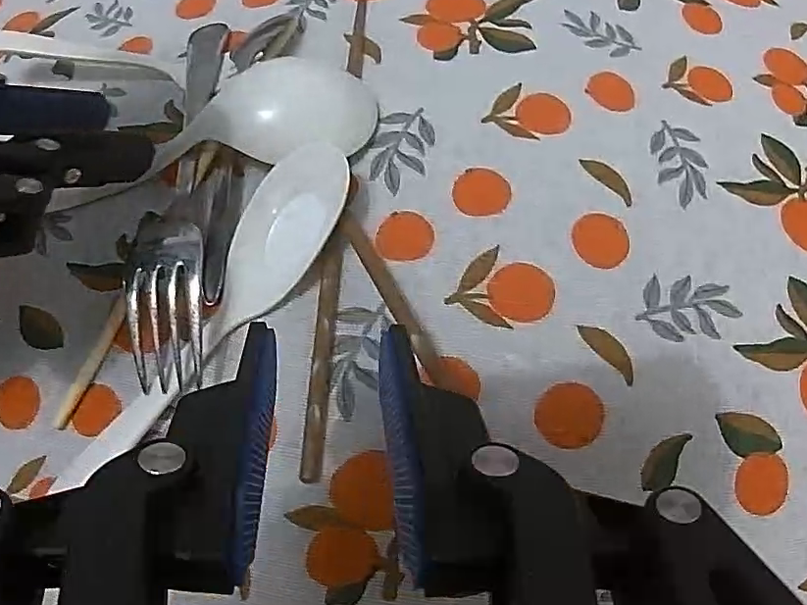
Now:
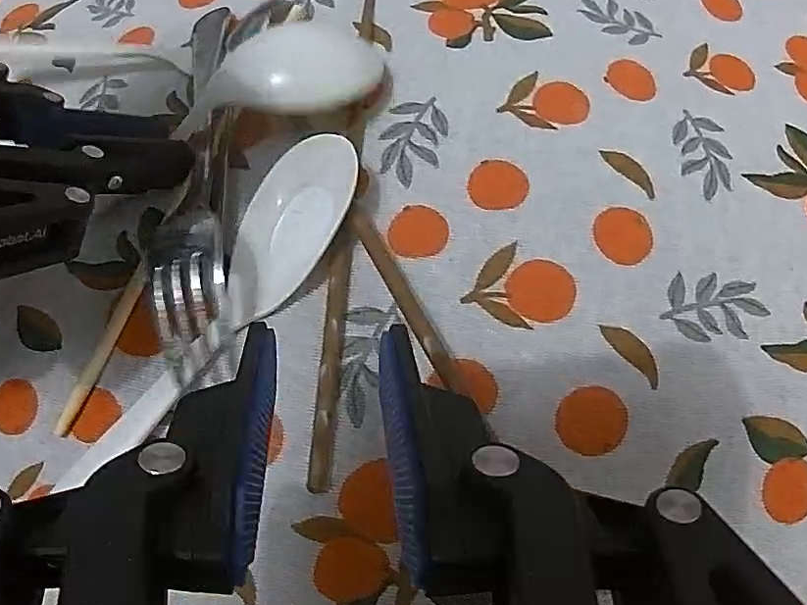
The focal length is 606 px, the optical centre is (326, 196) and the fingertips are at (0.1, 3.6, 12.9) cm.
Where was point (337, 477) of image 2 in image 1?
[329, 468]
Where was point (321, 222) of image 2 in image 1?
[313, 227]
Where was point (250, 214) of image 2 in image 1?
[246, 219]
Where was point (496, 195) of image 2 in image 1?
[480, 202]
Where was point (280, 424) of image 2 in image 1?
[277, 421]
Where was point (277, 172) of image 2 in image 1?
[270, 179]
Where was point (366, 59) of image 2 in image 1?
[356, 71]
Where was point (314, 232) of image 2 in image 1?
[307, 237]
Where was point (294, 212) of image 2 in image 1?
[288, 217]
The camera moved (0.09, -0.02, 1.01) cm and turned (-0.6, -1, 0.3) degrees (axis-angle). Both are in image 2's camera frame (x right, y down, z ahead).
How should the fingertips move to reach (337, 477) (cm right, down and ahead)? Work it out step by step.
Same point in image 1: (329, 468)
Lens distortion: significant, but it mostly cancels in the depth
With the camera's turn undone = (329, 468) rotated by (0.6, 1, -0.3) degrees = (341, 460)
Parallax in y = 460 - 477 = -17 px
Pixels from centre = 460 - 196 = 264 px
Depth = (focal length × move down - pixels from centre × move ahead) / parallax = (606 × (-0.02) - 264 × 1.01) / (-17) = (-12.12 - 266.64) / (-17) = -278.76 / (-17) = 16.4 cm
Right of the camera ≈ 0.3 cm
Down from the camera ≈ 8.2 cm
Offset = (right, down, depth) - fingertips = (0.3, 8.2, 16.4) - (0.1, 3.6, 12.9) = (0.2, 4.6, 3.5) cm
Would the fingertips close on that exact spot? no
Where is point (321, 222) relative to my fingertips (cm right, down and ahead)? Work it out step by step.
Same point in image 1: (313, 227)
Lens distortion: small
With the camera's turn undone = (313, 227) rotated by (0.6, 1, -0.3) degrees = (324, 221)
Parallax in x = 324 - 321 = 3 px, too small to triangulate
Estimated depth ≈ 18.4 cm
Right of the camera = (x - centre x) × depth / focal length = (321 - 326) × 18.4 / 606 = -0.2 cm
Down from the camera = (y - centre y) × depth / focal length = (222 - 196) × 18.4 / 606 = 0.8 cm
Offset = (right, down, depth) - fingertips = (-0.2, 0.8, 18.4) - (0.1, 3.6, 12.9) = (-0.3, -2.8, 5.5) cm
Would the fingertips close on that exact spot? no
